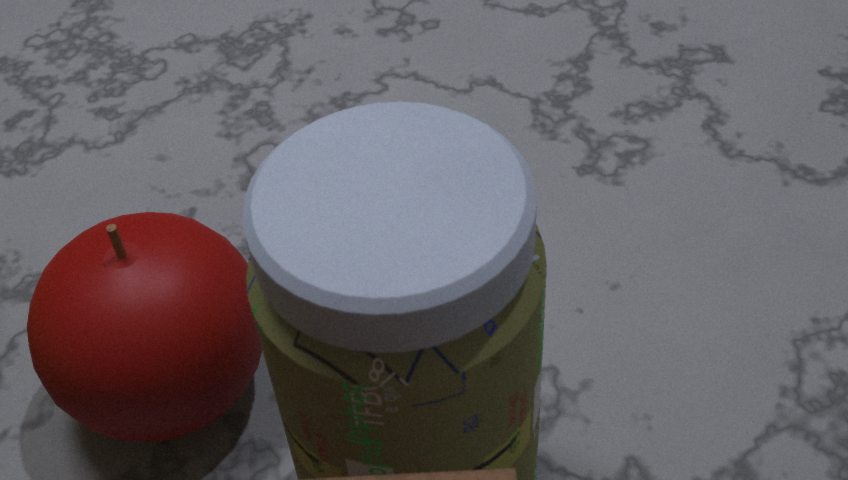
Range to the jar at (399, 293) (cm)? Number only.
18.2
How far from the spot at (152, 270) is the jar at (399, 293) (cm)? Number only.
10.4
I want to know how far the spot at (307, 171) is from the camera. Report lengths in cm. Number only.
20.4
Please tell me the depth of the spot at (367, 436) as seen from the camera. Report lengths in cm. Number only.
20.7
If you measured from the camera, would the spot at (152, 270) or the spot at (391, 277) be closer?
spot at (391, 277)
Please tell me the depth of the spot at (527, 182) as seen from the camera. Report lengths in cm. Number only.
19.9
